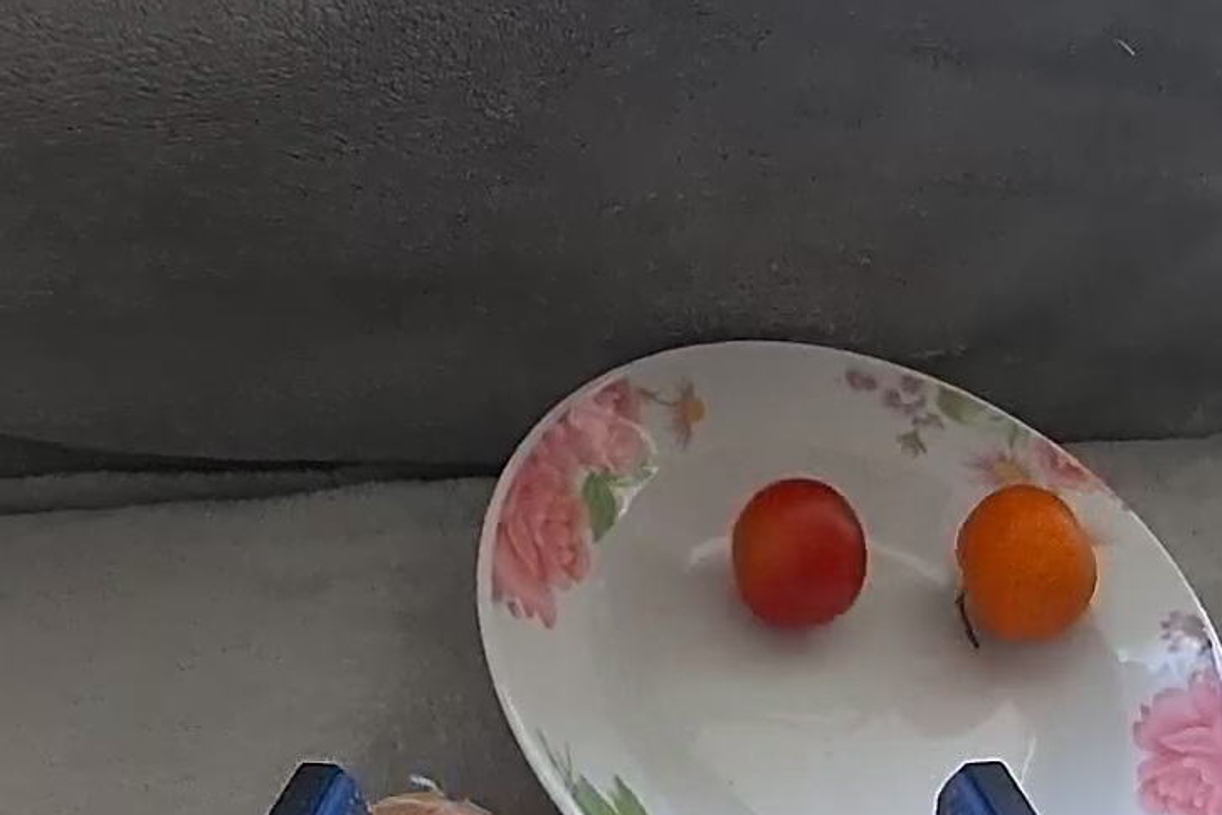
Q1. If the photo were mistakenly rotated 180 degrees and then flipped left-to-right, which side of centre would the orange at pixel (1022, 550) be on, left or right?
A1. right

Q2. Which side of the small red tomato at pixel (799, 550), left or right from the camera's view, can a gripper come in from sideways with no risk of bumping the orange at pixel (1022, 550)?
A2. left

